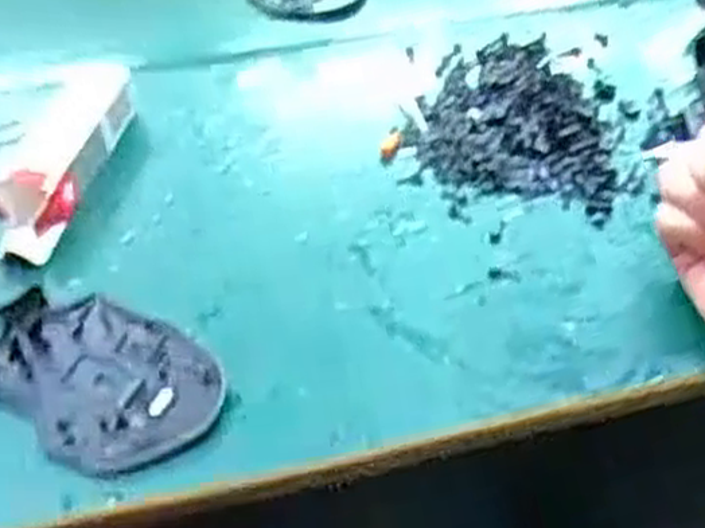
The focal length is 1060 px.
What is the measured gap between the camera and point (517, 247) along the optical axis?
522 millimetres

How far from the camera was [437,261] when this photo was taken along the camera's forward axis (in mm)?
524

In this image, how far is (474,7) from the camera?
664 millimetres

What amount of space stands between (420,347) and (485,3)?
28.1 cm

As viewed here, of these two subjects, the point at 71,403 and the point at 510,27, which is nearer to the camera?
the point at 71,403

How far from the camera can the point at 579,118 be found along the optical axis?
57.5 centimetres

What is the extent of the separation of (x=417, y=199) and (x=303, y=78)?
129 mm

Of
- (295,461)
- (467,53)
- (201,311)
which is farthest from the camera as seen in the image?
(467,53)

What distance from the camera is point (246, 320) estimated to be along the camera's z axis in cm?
51.2

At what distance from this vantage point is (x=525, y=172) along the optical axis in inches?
21.84

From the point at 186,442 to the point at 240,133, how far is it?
208 mm

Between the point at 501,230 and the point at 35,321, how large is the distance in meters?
0.23

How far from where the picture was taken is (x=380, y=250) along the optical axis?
53.7cm

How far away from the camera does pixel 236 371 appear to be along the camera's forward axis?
19.16 inches

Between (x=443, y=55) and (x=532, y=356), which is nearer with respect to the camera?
(x=532, y=356)

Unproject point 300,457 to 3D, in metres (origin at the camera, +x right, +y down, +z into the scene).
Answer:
(-0.021, 0.082, 0.459)

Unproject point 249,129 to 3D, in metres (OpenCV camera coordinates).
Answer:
(-0.058, -0.077, 0.611)

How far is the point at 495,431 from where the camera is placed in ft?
1.49

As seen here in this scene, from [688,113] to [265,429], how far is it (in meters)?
0.29

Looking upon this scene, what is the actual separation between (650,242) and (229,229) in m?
0.22

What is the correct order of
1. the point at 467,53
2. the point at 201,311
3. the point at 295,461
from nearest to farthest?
the point at 295,461 → the point at 201,311 → the point at 467,53

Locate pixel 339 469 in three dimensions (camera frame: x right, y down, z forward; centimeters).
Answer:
(-0.5, 8.6, 45.2)
